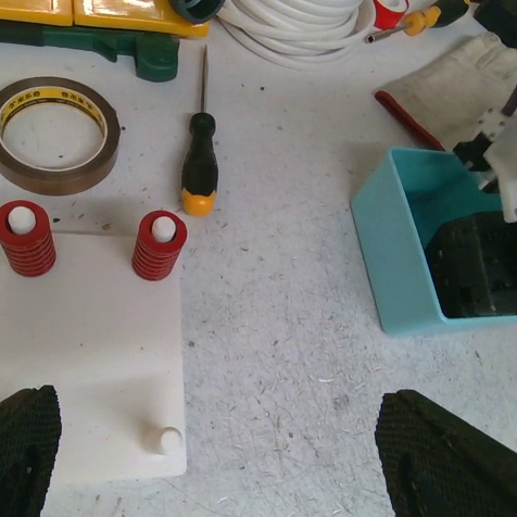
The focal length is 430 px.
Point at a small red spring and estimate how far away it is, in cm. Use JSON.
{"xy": [29, 250], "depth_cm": 24.2}
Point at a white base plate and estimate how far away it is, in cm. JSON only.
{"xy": [91, 330], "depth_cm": 27.5}
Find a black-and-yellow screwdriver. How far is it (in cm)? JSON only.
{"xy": [444, 19], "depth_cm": 52.8}
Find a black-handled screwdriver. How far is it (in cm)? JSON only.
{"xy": [200, 171], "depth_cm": 33.0}
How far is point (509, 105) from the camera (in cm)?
24.8
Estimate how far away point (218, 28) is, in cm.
43.9
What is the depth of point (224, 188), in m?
0.365
